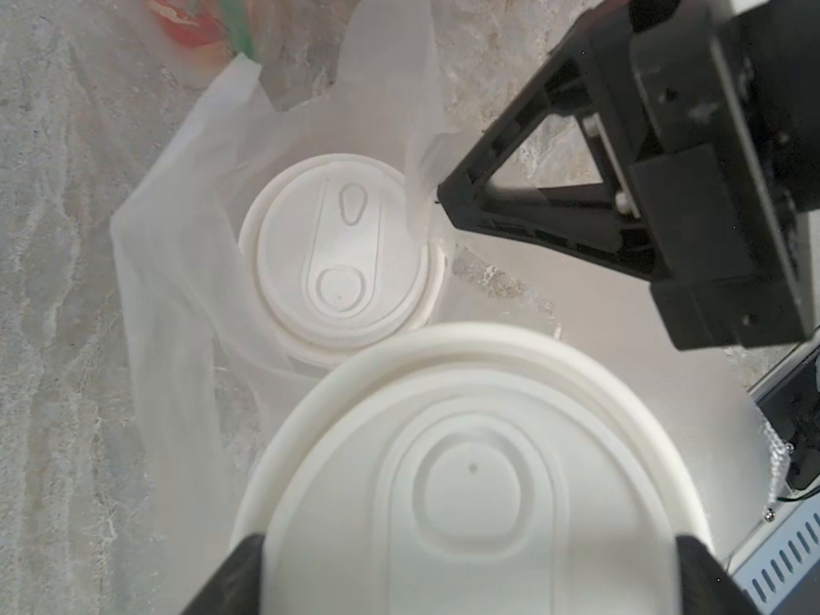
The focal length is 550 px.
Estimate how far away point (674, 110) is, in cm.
10.0
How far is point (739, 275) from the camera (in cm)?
11.0
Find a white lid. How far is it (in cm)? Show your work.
Pixel: (472, 500)
Edge pixels: (236, 526), (707, 526)
Apparent span = 707 − 236 = 471 px
Physical span ≈ 7.8 cm
Distance = focal length × physical span ÷ apparent span = 550 × 7.8 ÷ 471 = 9.1 cm
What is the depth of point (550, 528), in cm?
9.1
